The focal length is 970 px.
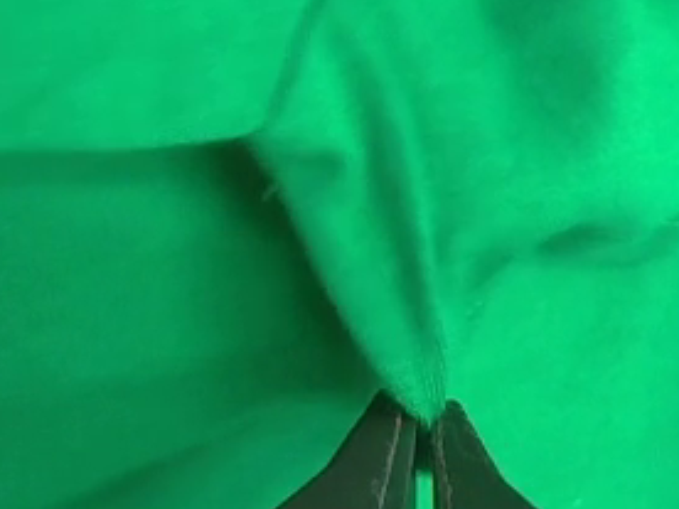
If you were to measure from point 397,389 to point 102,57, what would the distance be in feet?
0.196

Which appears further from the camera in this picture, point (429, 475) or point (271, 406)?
point (271, 406)

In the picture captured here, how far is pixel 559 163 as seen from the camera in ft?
0.486

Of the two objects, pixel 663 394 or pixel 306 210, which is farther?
pixel 663 394

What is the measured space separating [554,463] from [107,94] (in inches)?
5.06

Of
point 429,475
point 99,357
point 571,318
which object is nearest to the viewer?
point 429,475

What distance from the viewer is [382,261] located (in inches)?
5.54

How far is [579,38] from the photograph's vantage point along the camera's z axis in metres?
0.150

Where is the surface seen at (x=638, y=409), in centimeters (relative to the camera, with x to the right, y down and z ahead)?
(6.9, 3.6, 21.7)

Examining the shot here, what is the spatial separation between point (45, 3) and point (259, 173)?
0.038 metres

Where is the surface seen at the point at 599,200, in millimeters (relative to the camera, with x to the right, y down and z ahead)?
(42, -9, 153)

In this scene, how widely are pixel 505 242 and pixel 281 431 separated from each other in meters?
0.047

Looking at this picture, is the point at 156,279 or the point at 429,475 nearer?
the point at 429,475

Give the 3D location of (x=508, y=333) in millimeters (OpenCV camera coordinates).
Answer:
(33, 15, 184)

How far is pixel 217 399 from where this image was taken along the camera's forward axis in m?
0.150

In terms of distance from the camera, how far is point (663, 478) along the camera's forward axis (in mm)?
231

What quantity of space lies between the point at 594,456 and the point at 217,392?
10.1cm

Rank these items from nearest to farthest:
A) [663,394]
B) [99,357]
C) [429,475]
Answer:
1. [429,475]
2. [99,357]
3. [663,394]

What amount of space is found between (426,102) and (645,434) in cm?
11.8

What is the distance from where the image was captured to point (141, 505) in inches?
5.82

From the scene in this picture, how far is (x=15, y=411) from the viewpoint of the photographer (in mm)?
133

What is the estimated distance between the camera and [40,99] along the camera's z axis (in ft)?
0.396

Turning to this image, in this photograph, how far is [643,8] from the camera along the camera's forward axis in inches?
6.08
